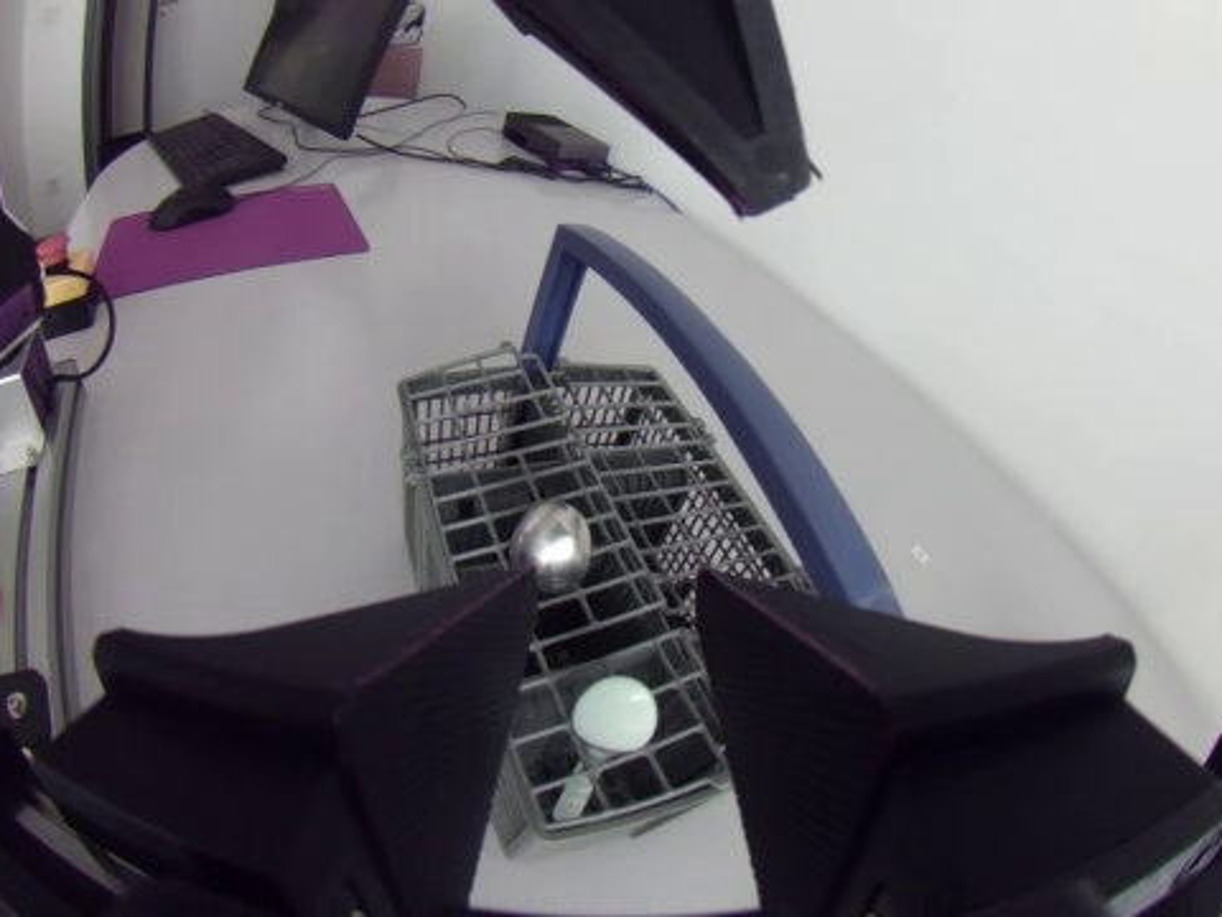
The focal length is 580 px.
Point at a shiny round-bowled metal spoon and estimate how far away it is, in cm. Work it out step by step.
Location: (553, 541)
Endpoints: (552, 503), (552, 589)
Size in pixels = 589 − 503 = 86 px
Physical size ≈ 3.1 cm
Depth = focal length × physical size / size in pixels = 580 × 3.1 / 86 = 20.9 cm
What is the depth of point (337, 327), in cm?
47.9
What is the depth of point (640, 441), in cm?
29.8
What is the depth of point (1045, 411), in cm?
57.3
